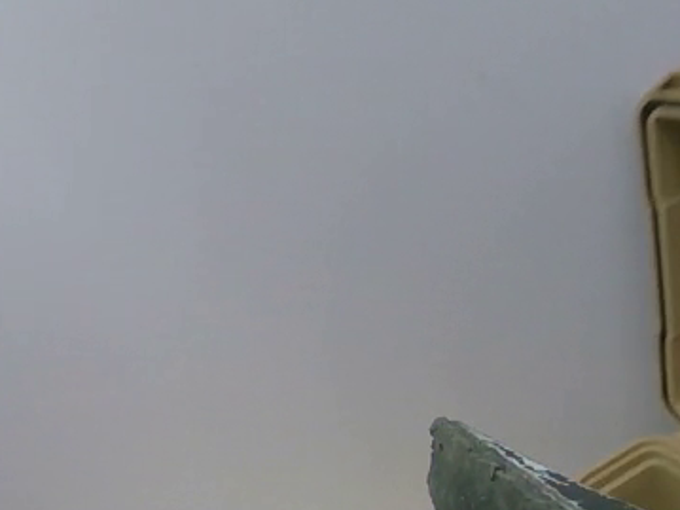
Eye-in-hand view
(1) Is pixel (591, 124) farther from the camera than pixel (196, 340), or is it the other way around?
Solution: pixel (196, 340)
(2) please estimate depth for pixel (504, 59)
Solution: approx. 55.4 cm
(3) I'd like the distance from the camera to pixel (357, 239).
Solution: approx. 64.2 cm
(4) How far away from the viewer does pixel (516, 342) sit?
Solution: approx. 65.7 cm
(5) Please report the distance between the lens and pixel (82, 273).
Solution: approx. 71.8 cm
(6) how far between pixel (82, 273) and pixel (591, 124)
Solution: approx. 42.6 cm
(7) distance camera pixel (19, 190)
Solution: approx. 68.8 cm
